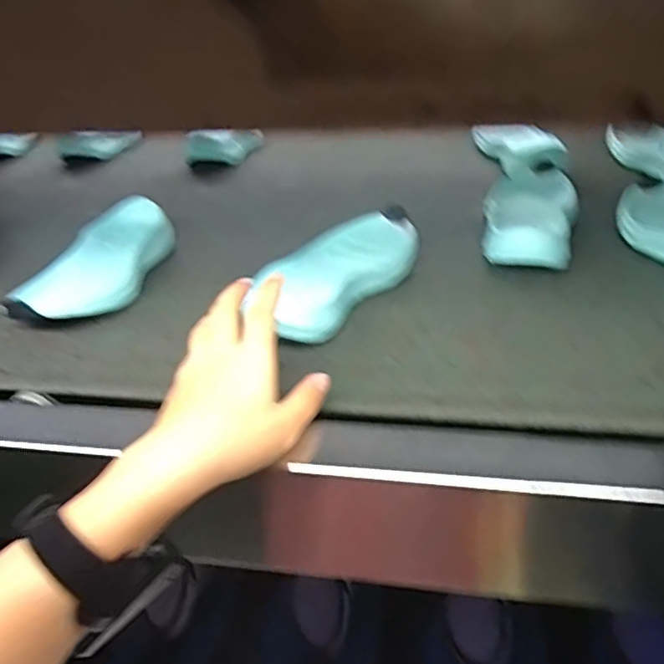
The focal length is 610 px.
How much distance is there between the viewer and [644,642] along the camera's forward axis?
0.702 meters

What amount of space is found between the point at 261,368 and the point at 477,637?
534mm

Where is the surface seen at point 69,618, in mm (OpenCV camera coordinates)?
(-121, 132, 281)

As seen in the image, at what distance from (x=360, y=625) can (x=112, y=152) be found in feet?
2.409

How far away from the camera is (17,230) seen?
768 mm

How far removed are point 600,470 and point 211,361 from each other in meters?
0.228

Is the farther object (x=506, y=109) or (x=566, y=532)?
(x=566, y=532)

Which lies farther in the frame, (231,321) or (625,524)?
(625,524)

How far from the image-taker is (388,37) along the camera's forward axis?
12.0 cm

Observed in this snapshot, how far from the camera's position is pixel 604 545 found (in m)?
0.717

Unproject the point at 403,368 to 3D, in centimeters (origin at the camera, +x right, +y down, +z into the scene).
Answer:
(5.1, 2.6, 43.9)

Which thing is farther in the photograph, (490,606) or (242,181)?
(242,181)

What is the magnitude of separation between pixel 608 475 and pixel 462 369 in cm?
12.5

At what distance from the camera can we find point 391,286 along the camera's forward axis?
0.535 metres

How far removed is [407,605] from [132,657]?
1.084 feet

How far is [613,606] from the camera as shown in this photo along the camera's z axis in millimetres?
710

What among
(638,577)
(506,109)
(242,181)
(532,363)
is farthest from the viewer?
(242,181)

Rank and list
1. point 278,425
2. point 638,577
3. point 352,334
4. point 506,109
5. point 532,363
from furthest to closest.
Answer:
point 638,577
point 352,334
point 532,363
point 278,425
point 506,109

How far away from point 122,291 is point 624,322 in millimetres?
405

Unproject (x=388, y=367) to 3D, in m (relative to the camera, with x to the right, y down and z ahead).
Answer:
(0.041, 0.026, 0.440)

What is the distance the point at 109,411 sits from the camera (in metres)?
0.415

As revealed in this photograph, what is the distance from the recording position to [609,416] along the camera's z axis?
0.379 m

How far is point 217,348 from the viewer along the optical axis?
1.213ft
